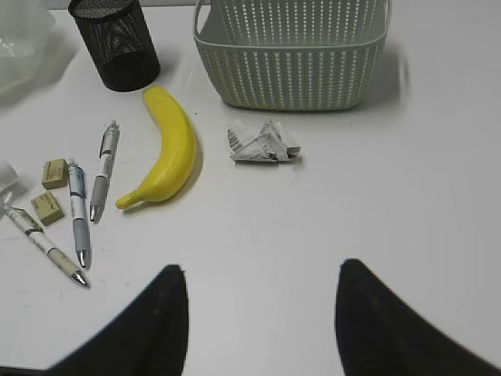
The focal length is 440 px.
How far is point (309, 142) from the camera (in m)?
0.481
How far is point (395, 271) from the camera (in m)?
0.375
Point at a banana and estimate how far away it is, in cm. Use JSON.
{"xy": [171, 172], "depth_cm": 43.5}
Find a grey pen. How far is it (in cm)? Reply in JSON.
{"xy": [111, 138], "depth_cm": 50.9}
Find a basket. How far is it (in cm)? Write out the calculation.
Pixel: (276, 54)
Edges: (200, 55), (379, 55)
Size in the image = 379 - 200 = 179 px
Real size ≈ 18.6 cm
Distance from the camera = focal length * real size / size in the image = 440 * 18.6 / 179 = 45.7 cm
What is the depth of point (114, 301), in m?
0.383
